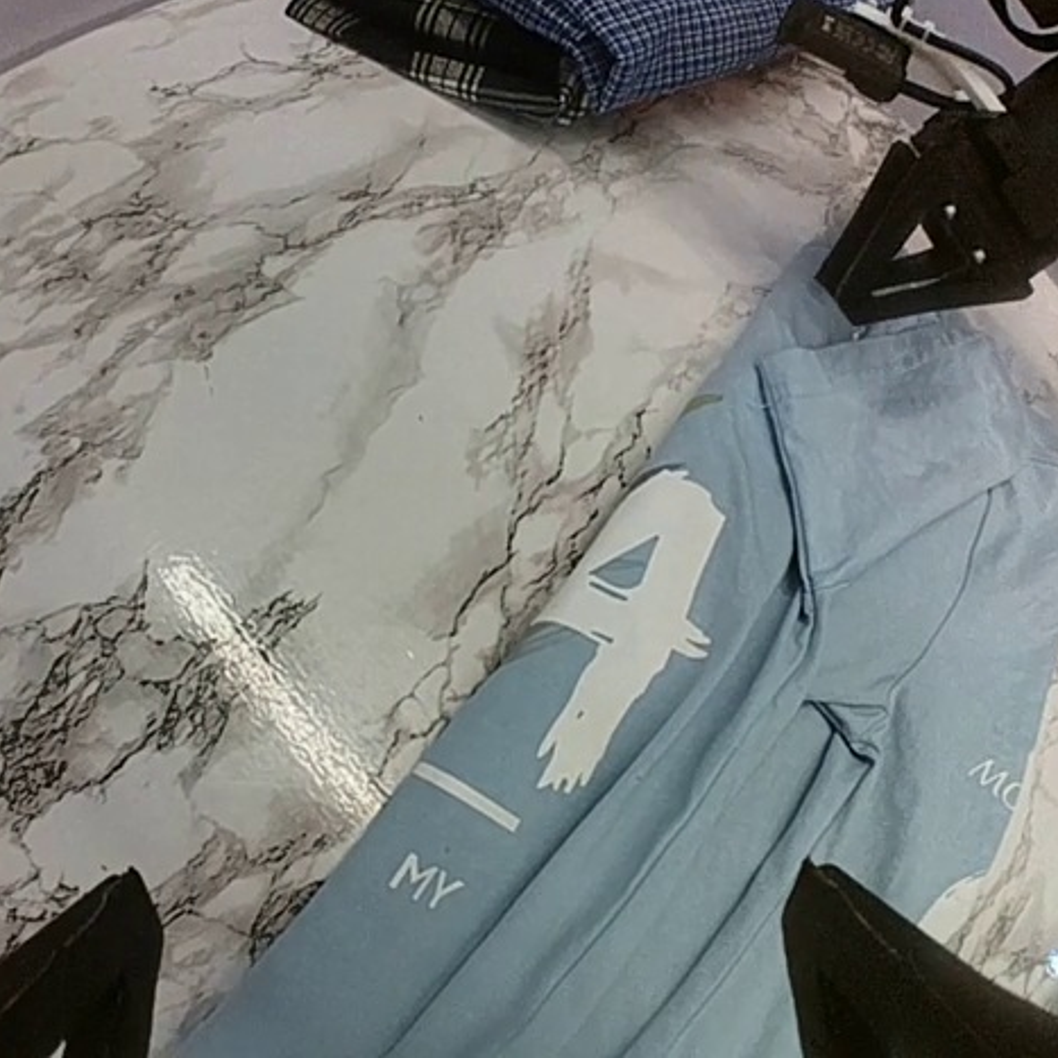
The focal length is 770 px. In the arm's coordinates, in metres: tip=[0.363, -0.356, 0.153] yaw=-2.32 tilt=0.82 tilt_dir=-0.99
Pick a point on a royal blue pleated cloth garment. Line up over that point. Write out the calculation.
Royal blue pleated cloth garment: at (644, 32)
Where the gripper would land: (367, 860)
Error right in the image ≈ 0.096 m
Error up in the image ≈ 0.316 m
Image right, in the arm's axes = (cos(yaw), sin(yaw)) = (cos(-2.32), sin(-2.32)) = (-0.681, -0.732)
Image up, in the arm's axes = (-sin(yaw), cos(yaw)) = (0.732, -0.681)
Move = error right × image right + error up × image up = 0.096 × (-0.681, -0.732) + 0.316 × (0.732, -0.681) = (0.166, -0.285) m
New position = tip + move = (0.363, -0.356) + (0.166, -0.285) = (0.529, -0.641) m
Distance to move = √(0.166² + (-0.285)²) = 0.330 m
Lined up before moving (within 0.02 m)? 0.330 ≥ 0.02, so no
